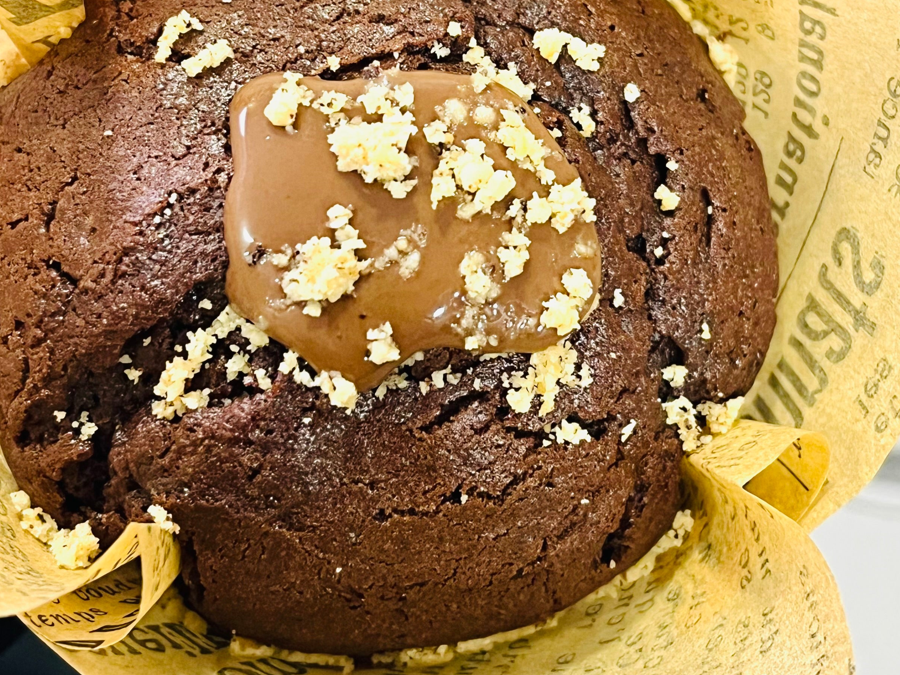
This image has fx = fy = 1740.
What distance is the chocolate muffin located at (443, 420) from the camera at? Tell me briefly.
It's about 16.1cm away.
